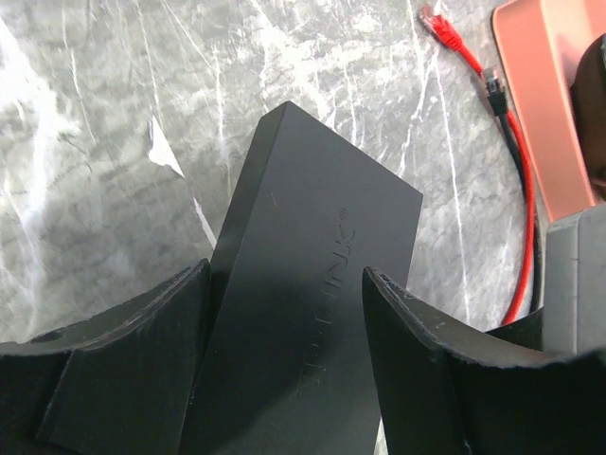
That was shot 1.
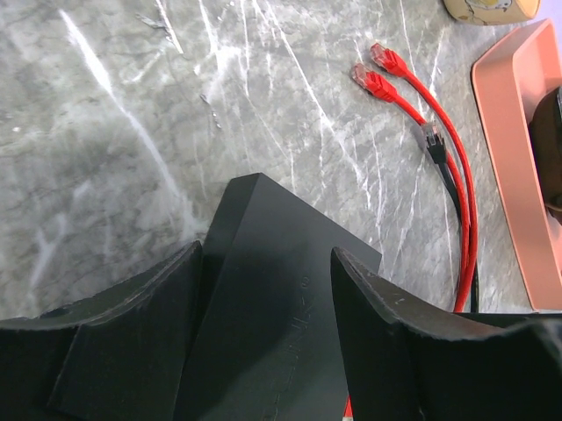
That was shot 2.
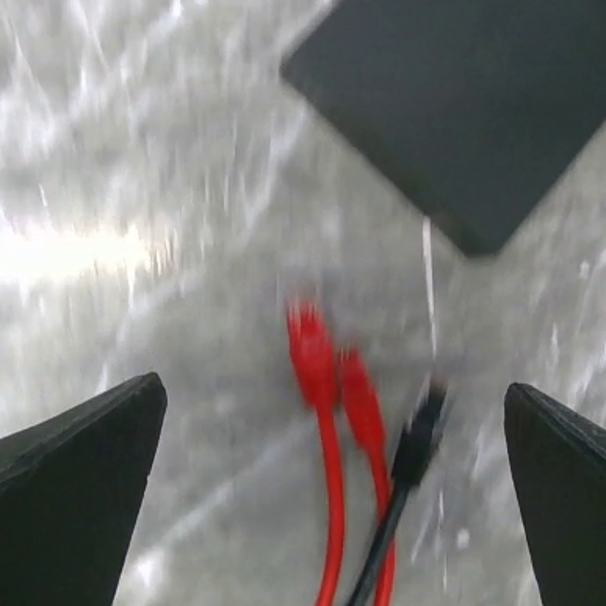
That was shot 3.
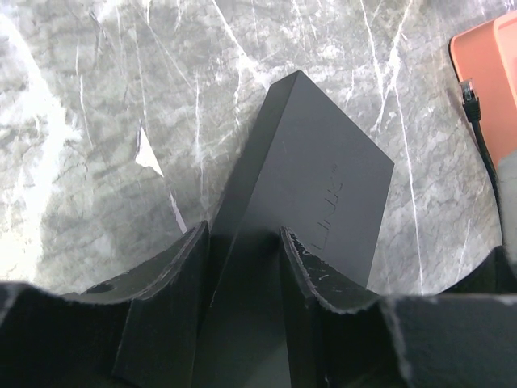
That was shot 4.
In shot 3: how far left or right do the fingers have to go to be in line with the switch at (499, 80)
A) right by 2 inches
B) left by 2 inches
A
